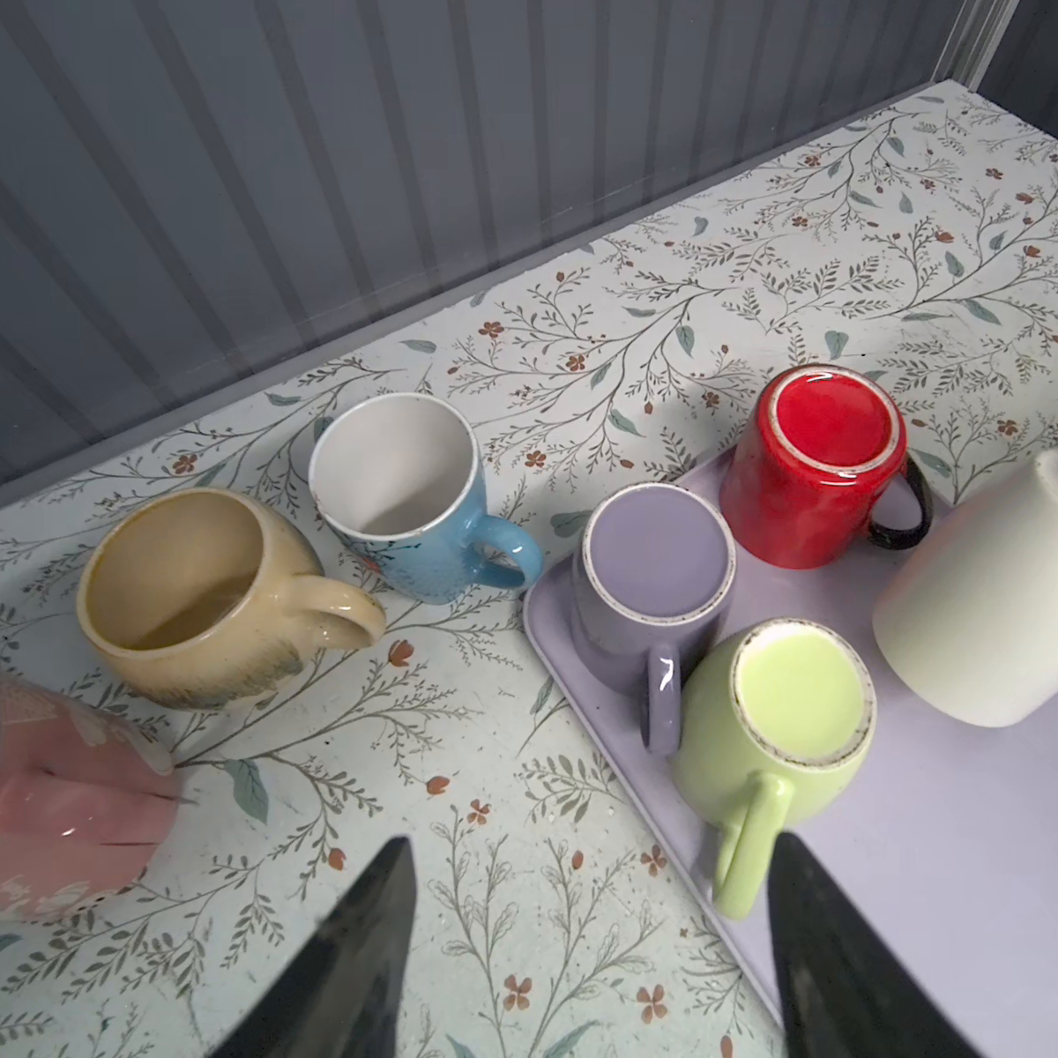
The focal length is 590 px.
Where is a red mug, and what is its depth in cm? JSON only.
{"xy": [820, 453], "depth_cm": 31.1}
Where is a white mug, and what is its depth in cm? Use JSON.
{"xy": [1025, 582], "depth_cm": 24.0}
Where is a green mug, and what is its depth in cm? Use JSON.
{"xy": [778, 696], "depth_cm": 23.5}
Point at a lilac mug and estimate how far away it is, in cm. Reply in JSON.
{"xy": [655, 556], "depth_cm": 28.3}
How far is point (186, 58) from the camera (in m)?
0.327
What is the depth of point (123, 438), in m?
0.438
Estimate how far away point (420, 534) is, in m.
0.275
